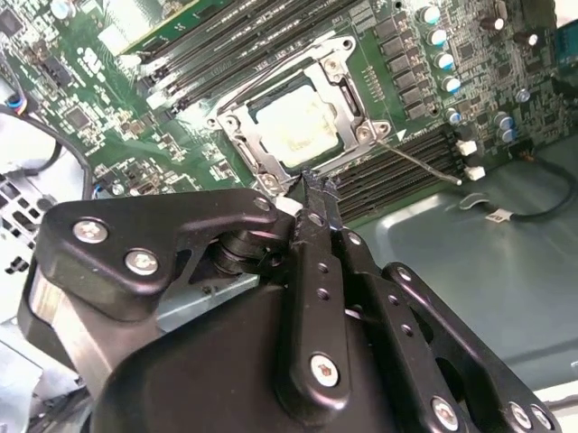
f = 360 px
- Give the depth of the cpu located at (302, 126) relative to the camera.
A: 21.9 centimeters
B: 13.3 centimeters
C: 36.2 centimeters
- A: 21.9 centimeters
- From the camera's point of view, is point (429, 266) or point (69, 175) farther away?
A: point (69, 175)
B: point (429, 266)
- A: point (69, 175)
- How far into the scene is the locking lever located at (420, 161), counting from the camera?
A: 37.7 centimeters
B: 60.0 centimeters
C: 23.7 centimeters
D: 14.9 centimeters
- C: 23.7 centimeters
- From the camera, how far is point (115, 96)?
A: 11.3 centimeters
B: 21.9 centimeters
- B: 21.9 centimeters
- Report the depth value at point (265, 241).
A: 10.9 centimeters
B: 6.6 centimeters
C: 2.4 centimeters
D: 3.9 centimeters
- A: 10.9 centimeters
- Determine whether point (532, 50) is positioned farther from the camera than point (194, 307).
A: No
B: Yes
- A: No
- How far is the locking lever located at (420, 161) away from the cpu located at (302, 126)?
A: 3.9 centimeters
B: 8.3 centimeters
- B: 8.3 centimeters
